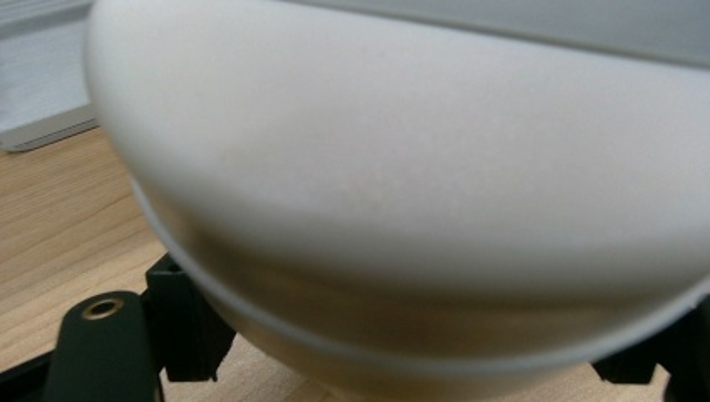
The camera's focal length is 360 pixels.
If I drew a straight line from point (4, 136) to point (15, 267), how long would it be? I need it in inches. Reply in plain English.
distance from point (4, 136) to point (15, 267) is roughly 2.6 inches
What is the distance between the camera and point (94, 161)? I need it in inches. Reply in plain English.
The distance from the camera to point (94, 161) is 7.0 inches.
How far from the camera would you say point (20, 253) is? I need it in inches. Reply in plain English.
From the lens, point (20, 253) is about 5.9 inches away.
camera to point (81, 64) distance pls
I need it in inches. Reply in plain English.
Point (81, 64) is at a depth of 7.7 inches.
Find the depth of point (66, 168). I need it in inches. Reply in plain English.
In this image, the depth of point (66, 168) is roughly 6.9 inches.
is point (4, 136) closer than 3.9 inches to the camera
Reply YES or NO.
NO.
